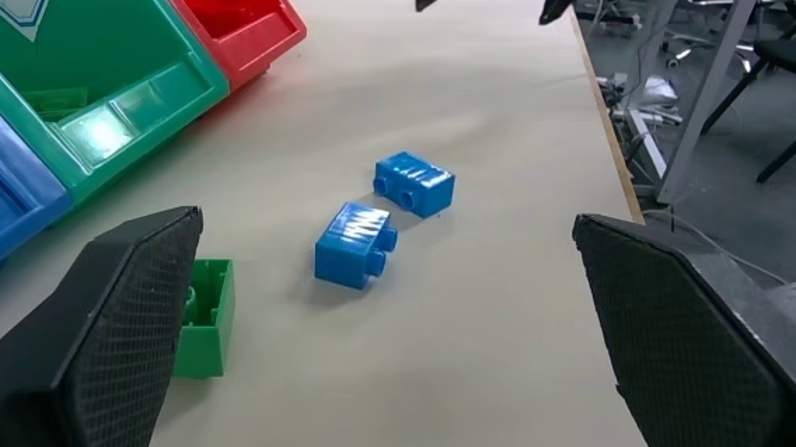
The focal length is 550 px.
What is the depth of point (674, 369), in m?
0.07
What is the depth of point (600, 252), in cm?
9.1
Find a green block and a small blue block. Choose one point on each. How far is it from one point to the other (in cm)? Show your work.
Green block: pixel (205, 335), depth ~ 15.2 cm
Small blue block: pixel (416, 185), depth ~ 24.3 cm
Gap across the image ~ 8.2 cm
Depth gap = 24.3 - 15.2 = 9.1 cm
Straight-line distance = sqrt(gap across the image**2 + depth gap**2) = sqrt(8.2**2 + 9.1**2) = 12.2 cm
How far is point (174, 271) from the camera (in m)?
0.09
